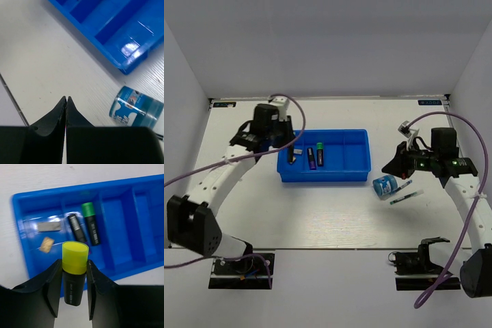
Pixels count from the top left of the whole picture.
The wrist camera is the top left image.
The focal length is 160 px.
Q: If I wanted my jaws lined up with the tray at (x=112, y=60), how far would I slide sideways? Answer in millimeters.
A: right 69
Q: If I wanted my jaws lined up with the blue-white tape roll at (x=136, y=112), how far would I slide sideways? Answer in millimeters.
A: right 105
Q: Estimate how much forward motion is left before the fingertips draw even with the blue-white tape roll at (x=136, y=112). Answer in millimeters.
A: 36
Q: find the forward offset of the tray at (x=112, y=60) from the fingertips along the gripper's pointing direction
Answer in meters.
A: 0.103
